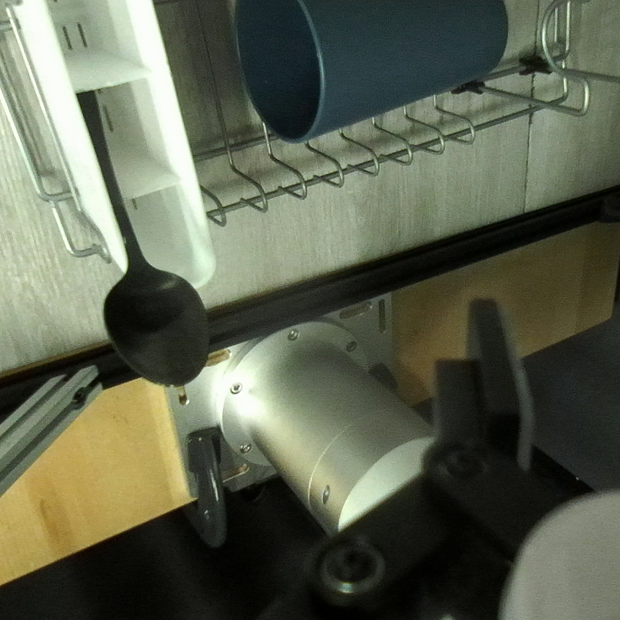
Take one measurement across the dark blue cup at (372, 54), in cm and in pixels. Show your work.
True size ≈ 15.7 cm
Endpoints: (238, 54), (502, 54)
Size in pixels = 502 - 238 = 264 px
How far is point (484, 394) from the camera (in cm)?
12.0
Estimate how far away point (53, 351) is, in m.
0.442
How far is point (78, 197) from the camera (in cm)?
39.9
